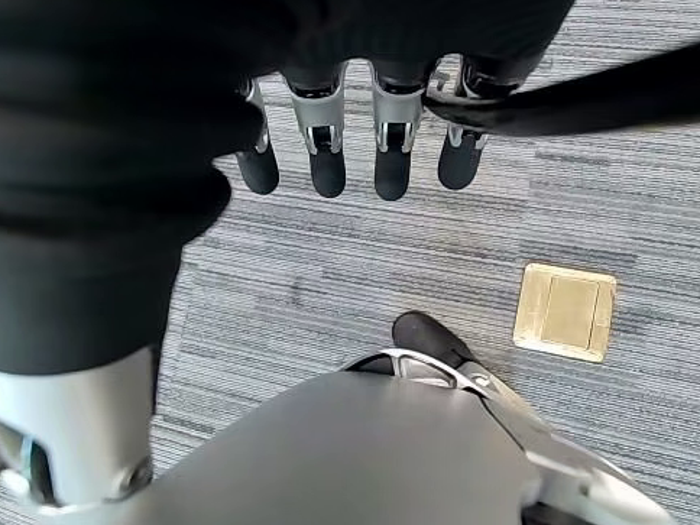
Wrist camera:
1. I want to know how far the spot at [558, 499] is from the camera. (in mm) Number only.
113
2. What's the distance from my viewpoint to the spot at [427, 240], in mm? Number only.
581
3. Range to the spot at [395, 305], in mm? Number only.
576
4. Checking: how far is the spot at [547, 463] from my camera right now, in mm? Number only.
121
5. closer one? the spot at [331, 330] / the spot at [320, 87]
spot at [320, 87]
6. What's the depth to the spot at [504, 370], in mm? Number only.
548
